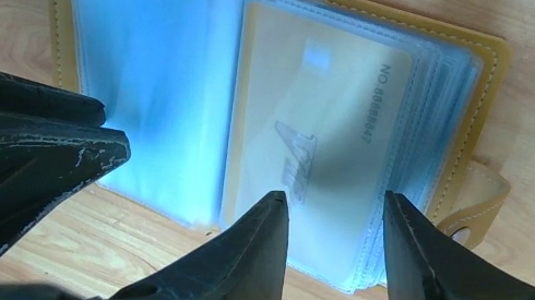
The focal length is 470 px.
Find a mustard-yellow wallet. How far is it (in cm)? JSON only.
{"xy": [276, 85], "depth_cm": 14.7}
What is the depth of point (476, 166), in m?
0.157
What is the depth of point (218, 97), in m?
0.159
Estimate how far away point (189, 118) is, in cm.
16.6
